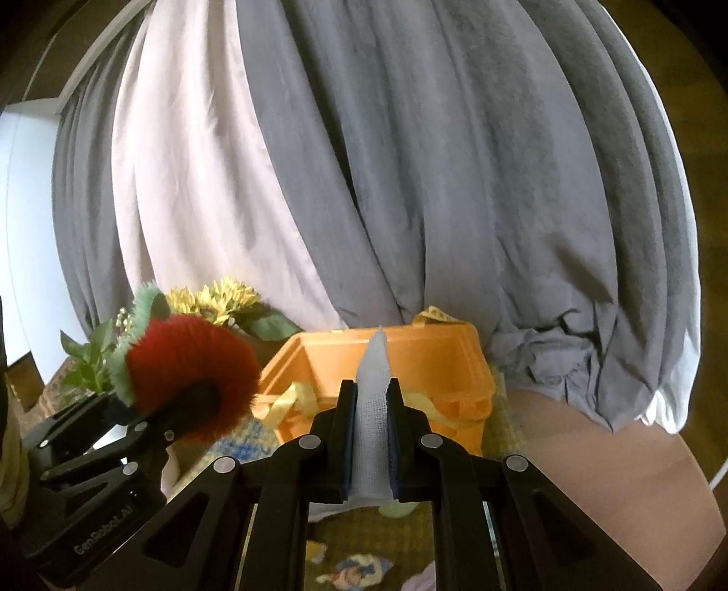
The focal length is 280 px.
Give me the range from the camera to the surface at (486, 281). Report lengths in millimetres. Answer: That's 410 millimetres.
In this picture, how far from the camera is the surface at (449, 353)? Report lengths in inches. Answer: The camera is 16.9 inches from the surface at (449, 353).
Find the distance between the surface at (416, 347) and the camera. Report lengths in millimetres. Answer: 435 millimetres from the camera.
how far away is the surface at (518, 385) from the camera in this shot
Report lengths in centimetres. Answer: The depth is 45.6 centimetres.
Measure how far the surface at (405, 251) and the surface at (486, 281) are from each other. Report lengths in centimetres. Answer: They're about 13.7 centimetres apart.
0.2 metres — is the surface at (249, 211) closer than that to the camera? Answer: No
